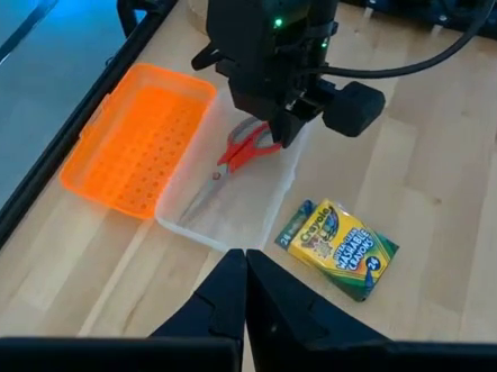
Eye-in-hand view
Operator: How long does the yellow-green crayon box at column 324, row 236 measure from end to end in meters?
Robot: 0.118 m.
Operator: Camera-wise, the yellow-green crayon box at column 324, row 236 or the red-handled scissors at column 251, row 144, which is closer?
Robot: The yellow-green crayon box.
